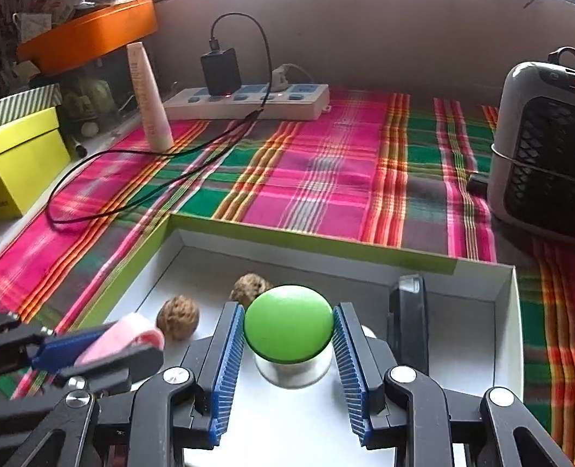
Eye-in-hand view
Give me the range from the camera to the point at (283, 342). Answer in cm. Round it.
I'd estimate 11 centimeters.
Give me the range from the camera to the point at (359, 156). Answer in cm. Round it.
I'd estimate 33 centimeters.
Give me the range from the camera to the point at (75, 81). Answer in cm. Round it.
I'd estimate 45 centimeters.
Give me the range from the camera to the point at (206, 345). Answer in cm. Round it.
I'd estimate 9 centimeters.
